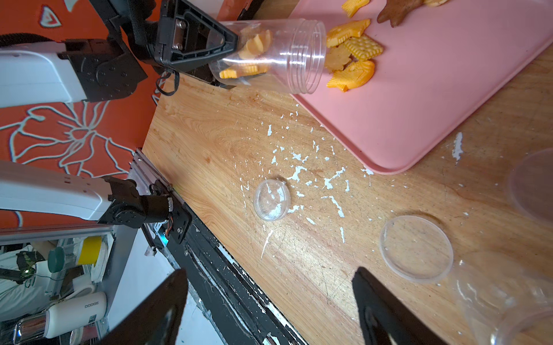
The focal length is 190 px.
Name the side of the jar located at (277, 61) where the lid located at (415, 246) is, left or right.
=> right
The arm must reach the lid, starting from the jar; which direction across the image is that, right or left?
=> right
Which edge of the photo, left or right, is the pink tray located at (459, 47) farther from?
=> left
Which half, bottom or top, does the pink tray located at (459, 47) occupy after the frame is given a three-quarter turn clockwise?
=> top
